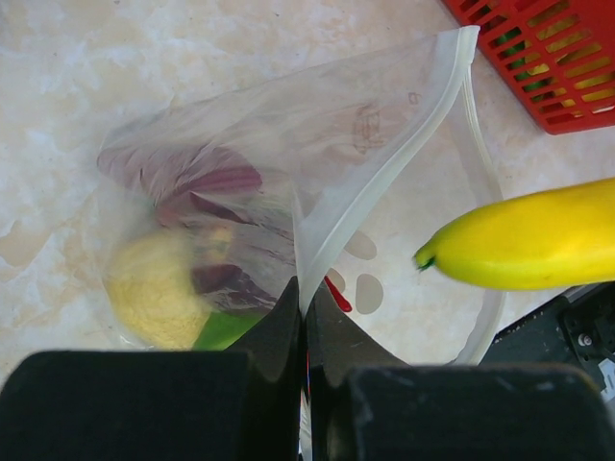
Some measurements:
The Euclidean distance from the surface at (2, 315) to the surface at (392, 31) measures 41 cm.
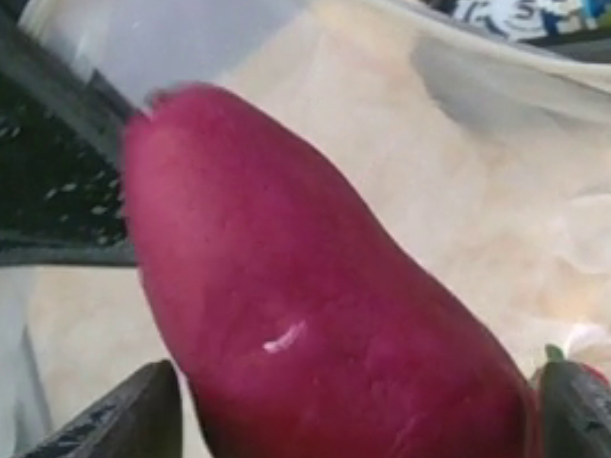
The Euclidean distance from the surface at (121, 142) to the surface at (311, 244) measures 4 cm.
